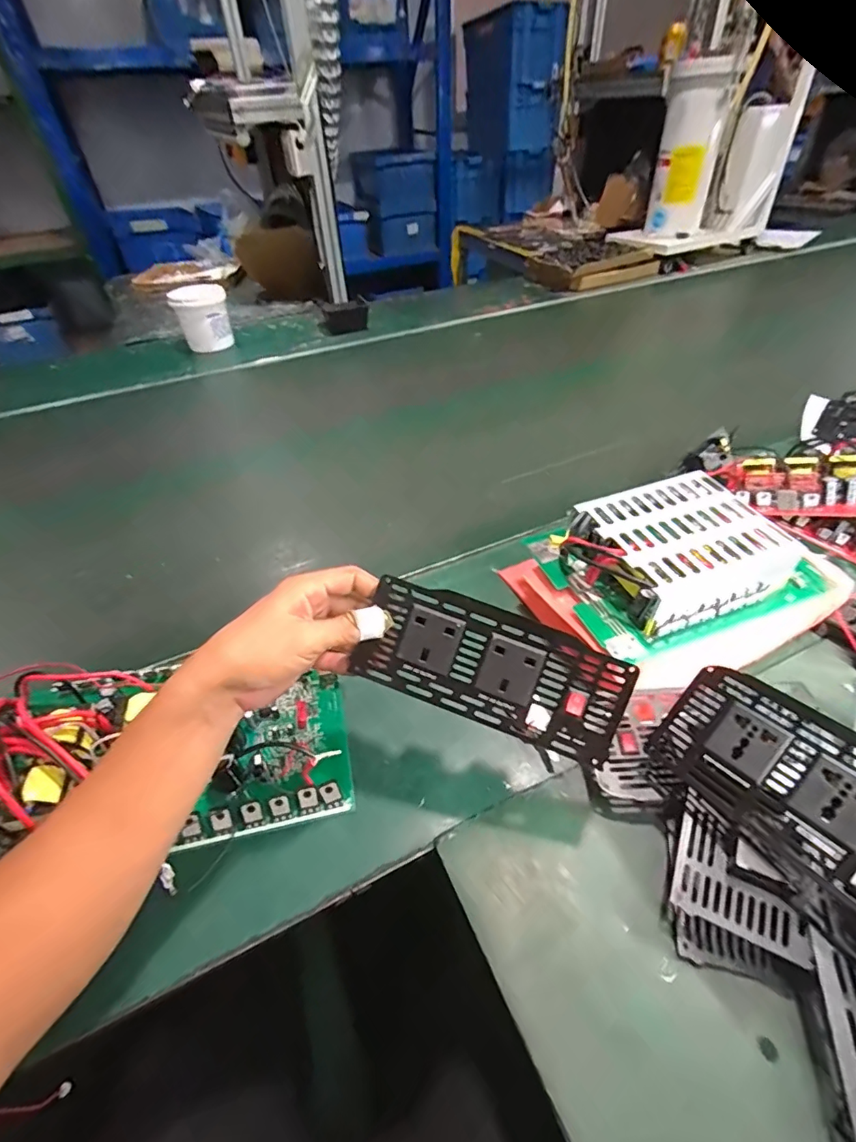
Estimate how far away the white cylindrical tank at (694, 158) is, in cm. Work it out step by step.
Opposite edges: (705, 56), (675, 237)
Actual size ≈ 51.2 cm
Size in pixels = √((705 − 675)² + (237 − 56)²) = 183 px
Focal length ≈ 490 px
Depth = focal length × actual size ÷ size in pixels = 490 × 51.2 ÷ 183 = 137.1 cm
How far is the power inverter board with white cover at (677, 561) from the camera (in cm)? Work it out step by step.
Opposite edges: (546, 577), (851, 579)
Actual size ≈ 30.9 cm
Size in pixels = √((851 − 546)² + (579 − 577)²) = 305 px
Depth = focal length × actual size ÷ size in pixels = 490 × 30.9 ÷ 305 = 49.6 cm
